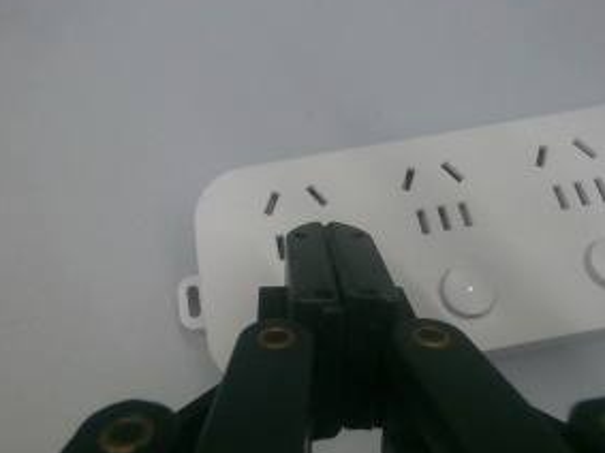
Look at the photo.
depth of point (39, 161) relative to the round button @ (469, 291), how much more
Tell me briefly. 2.0 in, approximately.
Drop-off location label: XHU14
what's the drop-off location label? The drop-off location label is XHU14.
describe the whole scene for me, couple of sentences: A white power strip with slotted sockets and round buttons lies on a plain pale grey surface, running off the right side of the frame. A dark gripper with its fingers closed reaches in from the bottom and covers part of the strip's left end.
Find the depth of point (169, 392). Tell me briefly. 5.8 in.
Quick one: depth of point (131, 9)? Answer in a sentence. The depth is 8.1 in.
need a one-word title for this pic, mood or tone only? Muted
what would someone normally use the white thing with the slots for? It's normally used to plug several electrical devices into one wall outlet.
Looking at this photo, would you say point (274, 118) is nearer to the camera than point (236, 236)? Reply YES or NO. NO
